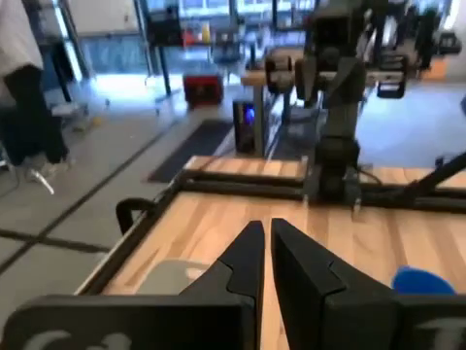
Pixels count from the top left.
- How far is the blue cup located at [415, 281] laterally from where the fingertips are?
a: 247 mm to the right
b: 247 mm to the left
- a: 247 mm to the right
- Tell me whether the jaws would still fall short of the blue cup located at [415, 281] once pushed 200 mm along their axis.
a: No
b: Yes
- b: Yes
- vertical offset, wrist-cam image, gripper line to the blue cup located at [415, 281]
a: 238 mm up
b: 238 mm down
- b: 238 mm down
